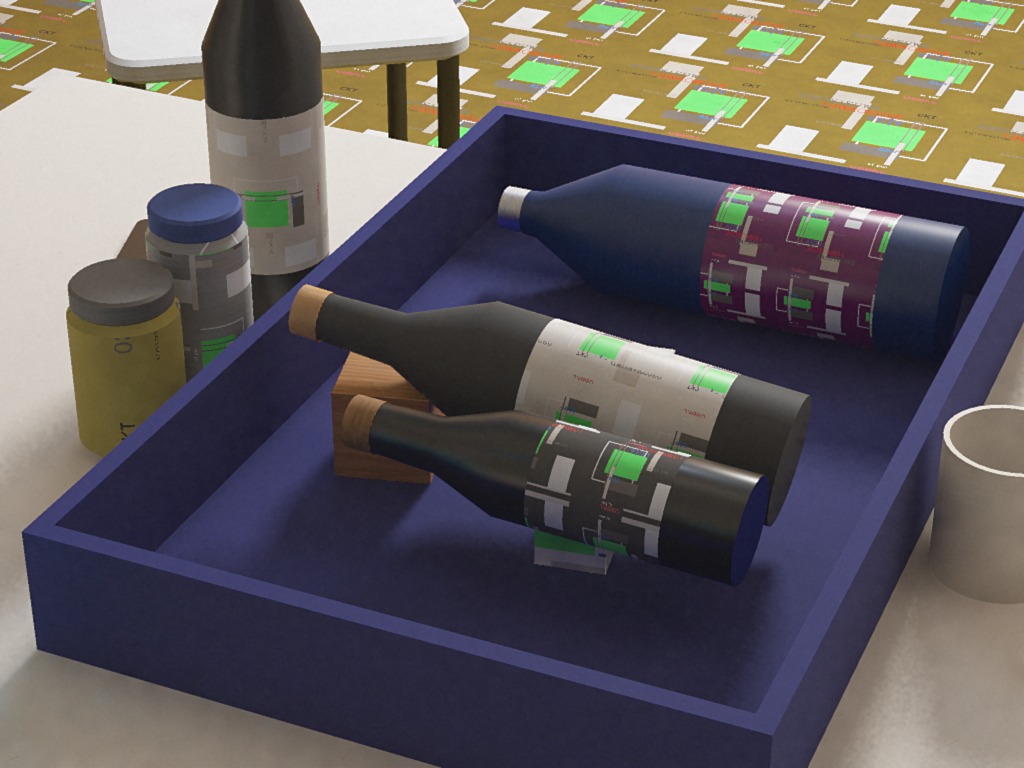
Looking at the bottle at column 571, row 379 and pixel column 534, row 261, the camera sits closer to the bottle at column 571, row 379.
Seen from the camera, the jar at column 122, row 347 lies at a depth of 4.2 ft.
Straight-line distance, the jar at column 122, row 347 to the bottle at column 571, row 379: 0.9 ft.
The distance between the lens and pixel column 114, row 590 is 3.7 ft.
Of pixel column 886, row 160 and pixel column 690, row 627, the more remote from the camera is pixel column 886, row 160.
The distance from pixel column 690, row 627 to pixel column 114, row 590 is 1.0 ft.
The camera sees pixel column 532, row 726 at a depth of 3.4 ft.
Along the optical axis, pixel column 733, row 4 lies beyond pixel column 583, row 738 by 9.9 ft.
